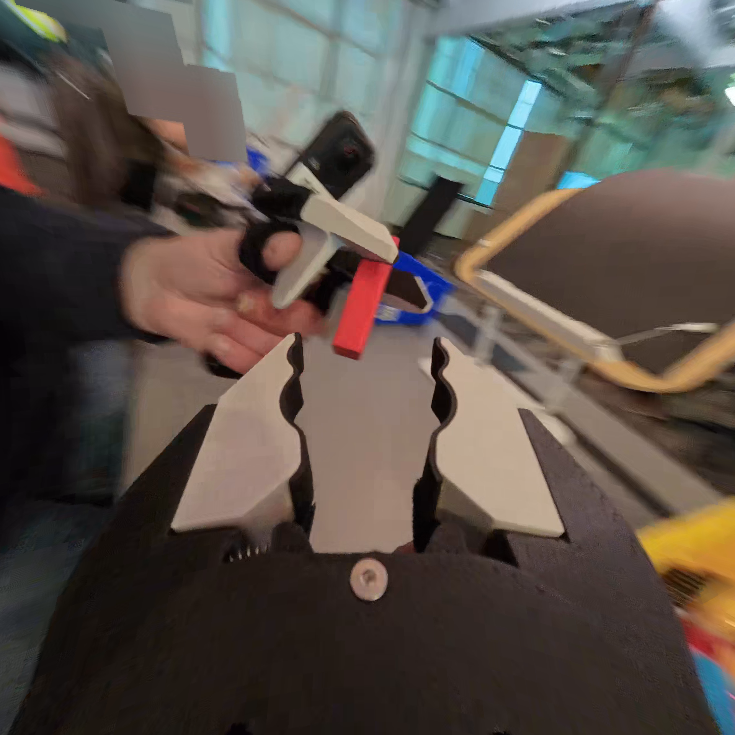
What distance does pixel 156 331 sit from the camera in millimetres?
218

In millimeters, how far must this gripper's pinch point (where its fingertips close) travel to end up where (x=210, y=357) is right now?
118

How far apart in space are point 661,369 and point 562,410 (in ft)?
0.859

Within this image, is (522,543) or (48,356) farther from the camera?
(48,356)

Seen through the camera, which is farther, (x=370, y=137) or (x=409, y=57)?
(x=370, y=137)

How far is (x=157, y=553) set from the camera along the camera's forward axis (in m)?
0.056

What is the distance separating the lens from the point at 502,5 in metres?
3.086

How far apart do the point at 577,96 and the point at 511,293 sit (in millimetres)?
6659

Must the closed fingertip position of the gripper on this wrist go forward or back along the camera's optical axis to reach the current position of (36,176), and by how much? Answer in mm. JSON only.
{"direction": "forward", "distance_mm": 2505}

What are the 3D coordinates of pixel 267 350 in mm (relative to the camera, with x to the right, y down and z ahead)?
(-65, -11, 199)

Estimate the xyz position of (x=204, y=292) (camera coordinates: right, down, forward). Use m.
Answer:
(-0.103, -0.047, 0.195)

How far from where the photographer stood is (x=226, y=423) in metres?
0.084

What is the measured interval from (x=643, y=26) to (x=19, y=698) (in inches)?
96.94

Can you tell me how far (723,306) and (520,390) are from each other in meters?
0.291

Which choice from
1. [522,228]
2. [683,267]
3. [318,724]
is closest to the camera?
[318,724]

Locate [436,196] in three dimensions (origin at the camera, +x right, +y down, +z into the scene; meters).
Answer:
(0.315, -0.780, 1.407)

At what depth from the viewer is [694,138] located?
3704 millimetres

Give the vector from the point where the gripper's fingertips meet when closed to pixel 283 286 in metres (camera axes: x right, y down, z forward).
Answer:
(-0.043, -0.026, 0.003)

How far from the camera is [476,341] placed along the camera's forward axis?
70.5 centimetres

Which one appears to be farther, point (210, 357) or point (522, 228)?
point (522, 228)

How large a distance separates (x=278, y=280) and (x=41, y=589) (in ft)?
0.937

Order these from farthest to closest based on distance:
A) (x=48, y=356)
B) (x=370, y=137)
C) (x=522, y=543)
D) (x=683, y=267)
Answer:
(x=370, y=137)
(x=683, y=267)
(x=48, y=356)
(x=522, y=543)

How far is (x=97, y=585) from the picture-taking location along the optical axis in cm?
5.2

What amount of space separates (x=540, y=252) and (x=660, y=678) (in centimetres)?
50.3

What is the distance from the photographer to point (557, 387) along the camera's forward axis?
1.424 feet

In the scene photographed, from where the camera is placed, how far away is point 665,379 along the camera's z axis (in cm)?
31.3

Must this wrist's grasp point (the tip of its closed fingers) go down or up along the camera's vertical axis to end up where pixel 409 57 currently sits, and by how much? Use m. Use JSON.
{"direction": "up", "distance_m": 4.180}
